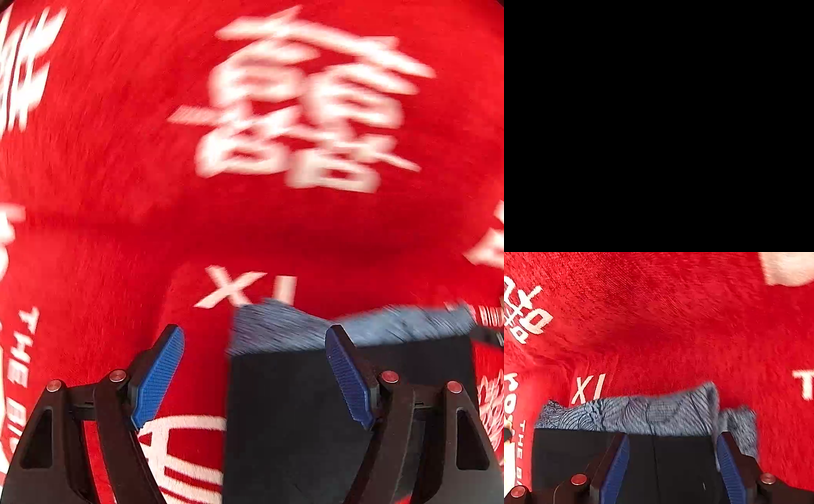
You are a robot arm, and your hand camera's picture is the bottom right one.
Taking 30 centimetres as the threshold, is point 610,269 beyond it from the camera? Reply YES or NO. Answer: NO.
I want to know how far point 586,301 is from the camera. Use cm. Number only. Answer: 19.0
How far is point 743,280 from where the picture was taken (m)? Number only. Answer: 0.138
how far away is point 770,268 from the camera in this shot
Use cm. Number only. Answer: 12.1
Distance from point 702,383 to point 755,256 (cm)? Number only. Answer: 14.1
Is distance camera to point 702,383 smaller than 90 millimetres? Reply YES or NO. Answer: NO.
